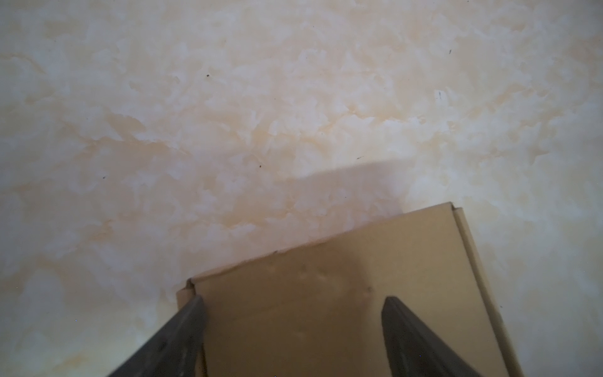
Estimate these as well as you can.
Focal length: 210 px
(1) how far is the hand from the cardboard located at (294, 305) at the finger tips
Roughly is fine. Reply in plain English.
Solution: The separation between the fingertips and the cardboard located at (294, 305) measures 1 centimeter.
